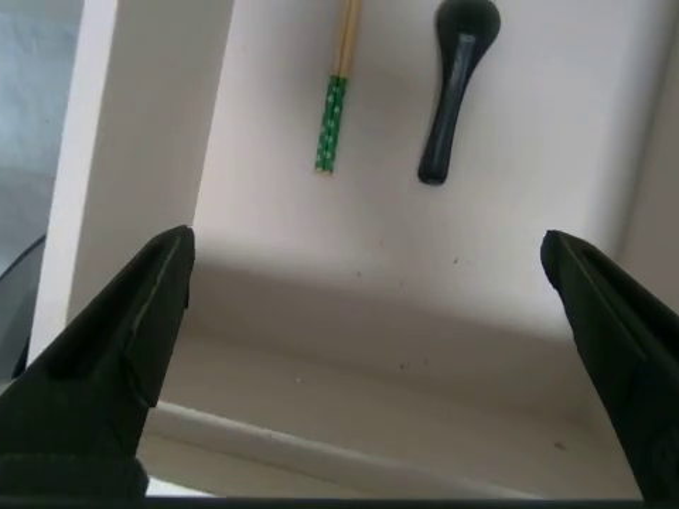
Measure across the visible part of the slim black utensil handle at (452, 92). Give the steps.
Real size ≈ 11.3 cm
Endpoints: (430, 182), (466, 36)
Size in pixels = √((466 − 430)² + (182 − 36)²) = 150 px
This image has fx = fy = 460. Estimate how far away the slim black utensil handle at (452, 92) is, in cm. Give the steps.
Depth = focal length × real size / size in pixels = 460 × 11.3 / 150 = 34.7 cm
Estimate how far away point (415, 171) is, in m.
0.368
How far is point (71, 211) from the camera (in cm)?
24.7
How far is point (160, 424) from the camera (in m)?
0.257
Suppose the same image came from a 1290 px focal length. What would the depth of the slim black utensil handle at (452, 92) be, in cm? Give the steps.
Depth = focal length × real size / size in pixels = 1290 × 11.3 / 150 = 97.2 cm
